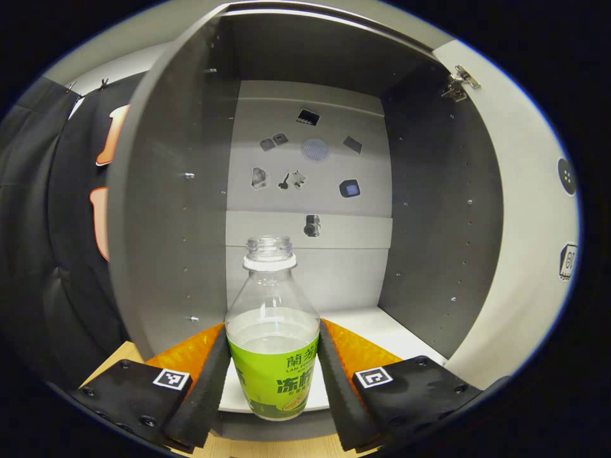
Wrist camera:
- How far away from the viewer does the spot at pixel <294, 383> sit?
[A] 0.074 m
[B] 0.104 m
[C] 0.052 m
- B
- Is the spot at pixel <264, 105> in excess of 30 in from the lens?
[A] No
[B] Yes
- A
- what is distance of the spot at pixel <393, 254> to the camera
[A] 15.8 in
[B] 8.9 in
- A
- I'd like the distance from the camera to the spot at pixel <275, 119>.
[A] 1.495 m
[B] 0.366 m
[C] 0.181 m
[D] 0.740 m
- B
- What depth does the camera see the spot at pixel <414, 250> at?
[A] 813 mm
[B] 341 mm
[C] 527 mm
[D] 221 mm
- B
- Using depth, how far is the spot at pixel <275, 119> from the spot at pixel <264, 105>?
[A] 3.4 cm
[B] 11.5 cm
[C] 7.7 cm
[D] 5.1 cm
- D
